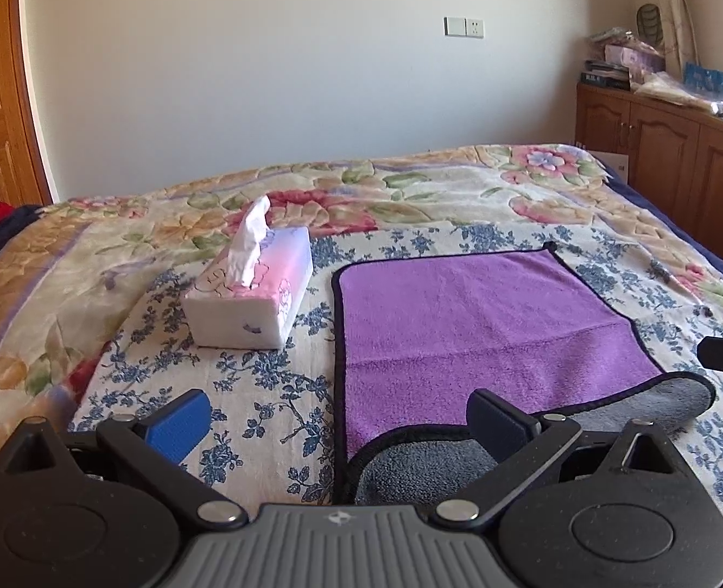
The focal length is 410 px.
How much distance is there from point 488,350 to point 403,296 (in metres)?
0.114

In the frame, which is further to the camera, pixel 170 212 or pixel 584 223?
pixel 170 212

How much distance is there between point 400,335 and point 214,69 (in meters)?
1.467

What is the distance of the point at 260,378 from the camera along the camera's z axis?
0.309m

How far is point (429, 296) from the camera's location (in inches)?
15.70

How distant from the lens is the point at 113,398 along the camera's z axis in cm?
28.7

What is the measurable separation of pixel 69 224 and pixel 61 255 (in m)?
0.147

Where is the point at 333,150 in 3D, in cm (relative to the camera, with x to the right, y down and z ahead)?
(-11.0, -58.2, 157.1)

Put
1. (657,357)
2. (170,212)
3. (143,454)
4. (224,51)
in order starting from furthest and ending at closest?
(224,51)
(170,212)
(657,357)
(143,454)

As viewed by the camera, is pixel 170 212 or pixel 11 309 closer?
pixel 11 309

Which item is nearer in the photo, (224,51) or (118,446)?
(118,446)

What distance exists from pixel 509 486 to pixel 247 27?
1.656 metres

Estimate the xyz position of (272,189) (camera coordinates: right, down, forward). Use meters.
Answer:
(-0.178, -0.212, 0.786)

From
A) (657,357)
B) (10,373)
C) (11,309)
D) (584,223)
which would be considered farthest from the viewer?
(584,223)

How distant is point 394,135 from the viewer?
5.138 feet

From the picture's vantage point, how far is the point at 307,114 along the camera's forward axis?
4.859ft

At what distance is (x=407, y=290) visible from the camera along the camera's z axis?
1.344 ft

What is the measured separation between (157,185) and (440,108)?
4.050 feet

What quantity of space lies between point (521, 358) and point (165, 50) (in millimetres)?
1642

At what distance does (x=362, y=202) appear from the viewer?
2.333ft

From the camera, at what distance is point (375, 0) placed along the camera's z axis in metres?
1.266

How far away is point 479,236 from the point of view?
1.716 ft

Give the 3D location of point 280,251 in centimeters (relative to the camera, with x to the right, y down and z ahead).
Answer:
(-7.8, -4.1, 38.5)
